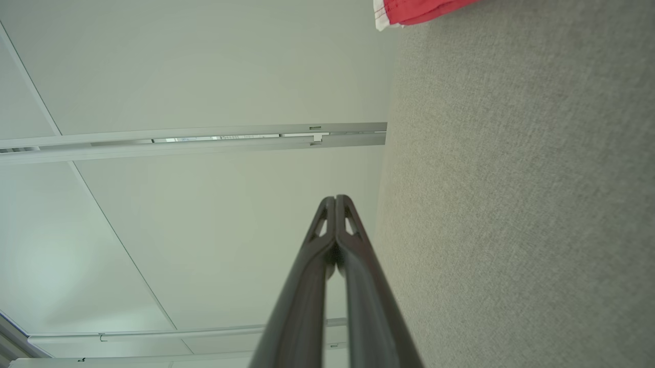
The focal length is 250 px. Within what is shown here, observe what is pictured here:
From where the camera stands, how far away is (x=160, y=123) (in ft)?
2.311

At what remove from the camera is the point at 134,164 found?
0.746m

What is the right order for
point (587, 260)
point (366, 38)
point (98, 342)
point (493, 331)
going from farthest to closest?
point (98, 342) → point (366, 38) → point (493, 331) → point (587, 260)

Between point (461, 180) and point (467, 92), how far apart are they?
2.73 inches

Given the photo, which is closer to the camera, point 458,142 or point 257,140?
point 458,142

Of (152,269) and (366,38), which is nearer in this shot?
(366,38)

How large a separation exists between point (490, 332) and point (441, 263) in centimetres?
6.9

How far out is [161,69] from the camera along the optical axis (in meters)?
0.638

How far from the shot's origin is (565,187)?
12.5 cm

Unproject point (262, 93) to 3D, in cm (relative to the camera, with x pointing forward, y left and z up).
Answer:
(69.6, 18.0, 25.0)

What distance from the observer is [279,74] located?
0.676m

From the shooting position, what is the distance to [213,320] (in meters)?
1.151

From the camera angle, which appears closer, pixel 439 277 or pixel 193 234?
pixel 439 277

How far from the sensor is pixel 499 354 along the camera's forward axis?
0.177 meters

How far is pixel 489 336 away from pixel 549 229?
10.2 centimetres

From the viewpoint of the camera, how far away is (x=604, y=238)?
4.30 inches

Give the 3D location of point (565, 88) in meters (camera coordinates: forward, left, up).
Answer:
(0.120, -0.116, 0.047)

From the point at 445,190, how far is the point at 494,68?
106mm

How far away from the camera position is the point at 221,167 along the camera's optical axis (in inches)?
30.73

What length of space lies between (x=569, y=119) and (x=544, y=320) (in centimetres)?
11.2

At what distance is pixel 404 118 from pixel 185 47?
1.959 feet

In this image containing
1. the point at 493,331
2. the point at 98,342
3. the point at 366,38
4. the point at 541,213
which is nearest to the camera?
the point at 541,213

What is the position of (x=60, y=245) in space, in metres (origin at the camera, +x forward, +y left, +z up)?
(0.859, 0.954, -0.216)
